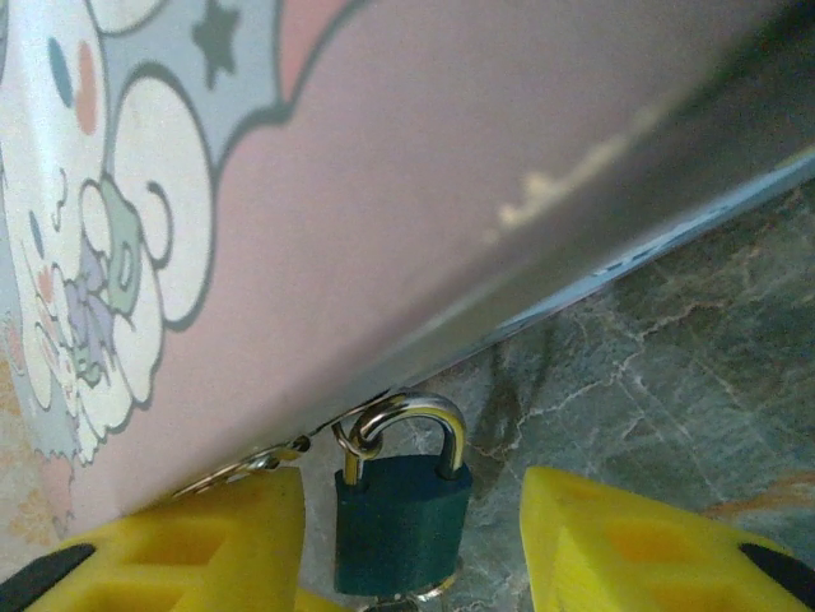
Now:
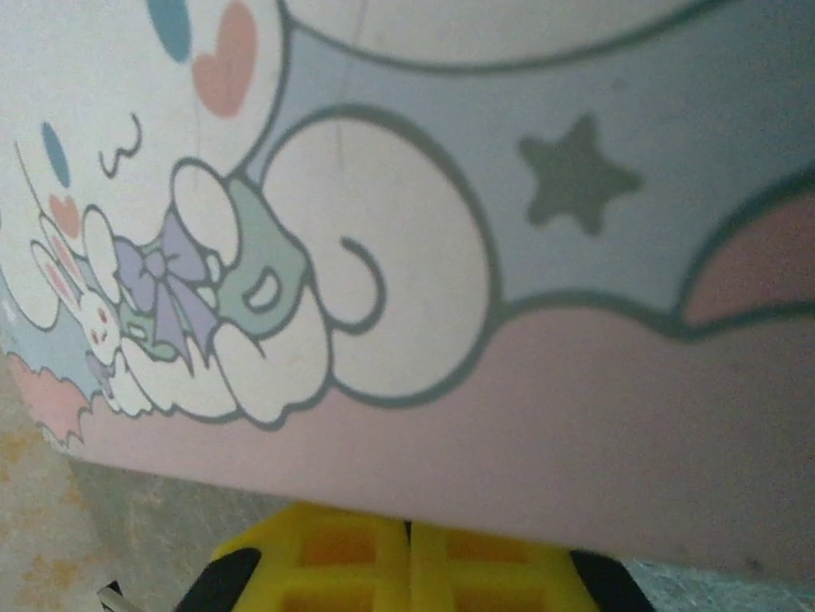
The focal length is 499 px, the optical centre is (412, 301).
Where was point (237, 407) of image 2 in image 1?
moved
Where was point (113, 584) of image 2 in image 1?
out of view
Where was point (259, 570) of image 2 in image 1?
on the gripper
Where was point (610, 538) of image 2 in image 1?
moved
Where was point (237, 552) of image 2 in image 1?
on the gripper
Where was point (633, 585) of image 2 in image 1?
on the gripper
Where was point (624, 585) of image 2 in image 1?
on the gripper
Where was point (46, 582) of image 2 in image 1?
out of view
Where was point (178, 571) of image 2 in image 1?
out of view
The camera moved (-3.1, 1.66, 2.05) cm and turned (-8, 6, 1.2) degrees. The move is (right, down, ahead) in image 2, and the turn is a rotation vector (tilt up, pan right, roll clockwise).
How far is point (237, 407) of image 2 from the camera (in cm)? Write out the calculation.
Match in image 1: it moved, so can't triangulate
Depth by eye ≈ 6.5 cm
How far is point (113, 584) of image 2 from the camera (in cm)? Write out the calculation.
Match in image 1: out of view, so can't triangulate
Depth by eye ≈ 53.8 cm
